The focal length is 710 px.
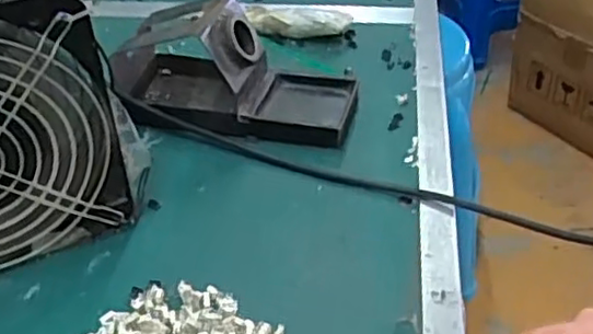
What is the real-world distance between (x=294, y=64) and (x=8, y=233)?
0.271 meters

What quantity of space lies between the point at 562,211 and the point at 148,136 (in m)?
1.296

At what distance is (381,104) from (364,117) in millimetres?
20

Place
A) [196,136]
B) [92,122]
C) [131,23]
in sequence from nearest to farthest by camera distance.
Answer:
1. [92,122]
2. [196,136]
3. [131,23]

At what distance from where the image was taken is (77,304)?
1.234 feet

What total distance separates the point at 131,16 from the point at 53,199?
0.984 ft

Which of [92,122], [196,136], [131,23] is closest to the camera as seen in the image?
[92,122]

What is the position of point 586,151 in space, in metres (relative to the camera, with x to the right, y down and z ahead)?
(0.693, -0.037, 1.686)

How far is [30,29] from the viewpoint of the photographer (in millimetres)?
337

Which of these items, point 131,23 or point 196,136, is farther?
point 131,23

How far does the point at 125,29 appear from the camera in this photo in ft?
2.069

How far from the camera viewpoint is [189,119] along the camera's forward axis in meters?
0.486

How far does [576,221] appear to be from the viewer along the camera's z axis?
1562mm

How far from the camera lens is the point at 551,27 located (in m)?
1.621

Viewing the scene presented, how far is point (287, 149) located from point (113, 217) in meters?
0.122

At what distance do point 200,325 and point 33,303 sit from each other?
96 mm

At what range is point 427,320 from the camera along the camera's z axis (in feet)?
1.157

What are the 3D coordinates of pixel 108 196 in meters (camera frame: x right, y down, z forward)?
(-0.106, 0.016, 0.404)

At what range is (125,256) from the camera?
398 millimetres

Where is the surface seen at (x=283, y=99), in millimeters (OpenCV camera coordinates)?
(-9, -50, 521)

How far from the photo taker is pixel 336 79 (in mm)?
518
